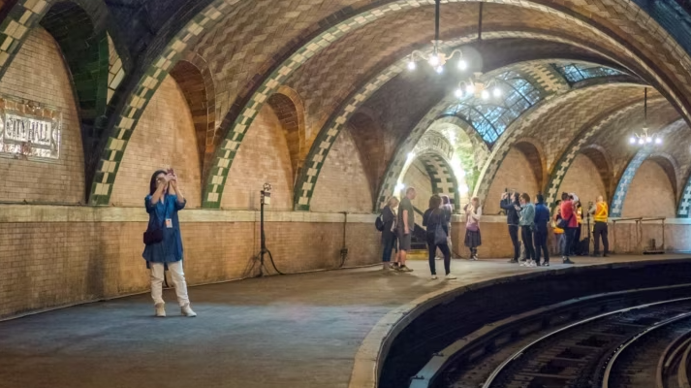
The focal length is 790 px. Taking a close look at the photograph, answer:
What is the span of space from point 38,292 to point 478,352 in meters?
5.93

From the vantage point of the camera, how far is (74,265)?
32.2 ft

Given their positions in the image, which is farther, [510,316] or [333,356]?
[510,316]

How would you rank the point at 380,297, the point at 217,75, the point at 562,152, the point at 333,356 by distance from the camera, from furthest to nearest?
the point at 562,152
the point at 217,75
the point at 380,297
the point at 333,356

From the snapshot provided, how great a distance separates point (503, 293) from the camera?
1364 centimetres

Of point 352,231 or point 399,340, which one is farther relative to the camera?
point 352,231

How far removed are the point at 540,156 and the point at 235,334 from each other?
53.7 ft

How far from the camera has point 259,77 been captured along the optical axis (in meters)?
12.9

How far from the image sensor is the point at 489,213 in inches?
839

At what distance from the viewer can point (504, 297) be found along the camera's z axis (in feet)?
45.0

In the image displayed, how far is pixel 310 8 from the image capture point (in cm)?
1227

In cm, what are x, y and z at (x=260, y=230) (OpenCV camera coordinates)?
(-154, 66, 1434)

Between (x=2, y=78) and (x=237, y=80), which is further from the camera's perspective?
(x=237, y=80)

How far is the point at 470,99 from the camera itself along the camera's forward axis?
18.5 metres

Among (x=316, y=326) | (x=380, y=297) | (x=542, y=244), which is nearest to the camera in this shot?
(x=316, y=326)

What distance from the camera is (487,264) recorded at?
17236 mm

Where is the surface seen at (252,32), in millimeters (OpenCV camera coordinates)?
(-1442, -2507, 12246)

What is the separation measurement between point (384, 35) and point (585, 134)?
32.0 feet

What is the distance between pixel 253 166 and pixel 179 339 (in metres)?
7.61

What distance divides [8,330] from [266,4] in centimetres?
619

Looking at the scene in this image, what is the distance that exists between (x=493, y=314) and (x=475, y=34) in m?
4.94

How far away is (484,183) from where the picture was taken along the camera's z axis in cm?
2032

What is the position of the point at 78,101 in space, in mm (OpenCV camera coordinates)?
(-3410, -1184, 10177)
